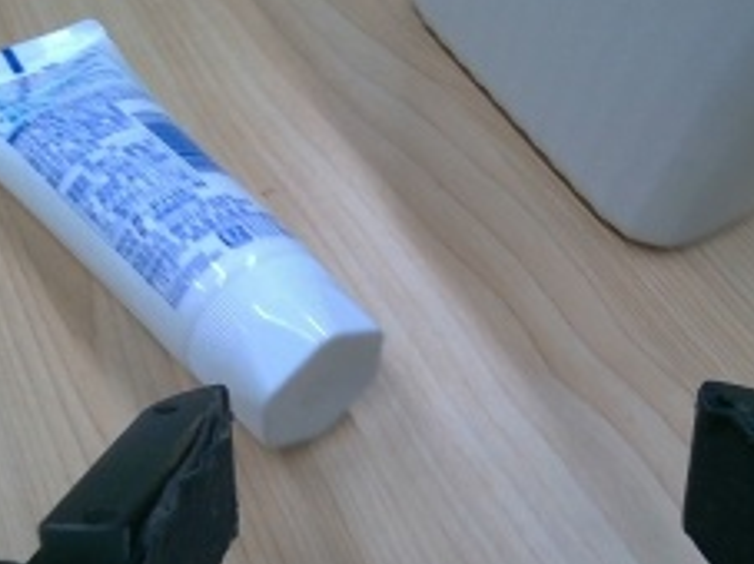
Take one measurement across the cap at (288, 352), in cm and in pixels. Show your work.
Real size ≈ 4.0 cm
Edge pixels: (223, 287), (343, 407)
Apparent size = √((343 - 223)² + (407 - 287)²) = 170 px
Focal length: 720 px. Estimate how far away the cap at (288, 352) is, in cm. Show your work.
Distance from the camera = focal length × real size / apparent size = 720 × 4.0 / 170 = 16.9 cm
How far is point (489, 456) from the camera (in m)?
0.183
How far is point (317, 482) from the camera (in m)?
0.174
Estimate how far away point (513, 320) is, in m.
0.204
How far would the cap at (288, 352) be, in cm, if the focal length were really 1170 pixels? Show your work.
Distance from the camera = focal length × real size / apparent size = 1170 × 4.0 / 170 = 27.5 cm
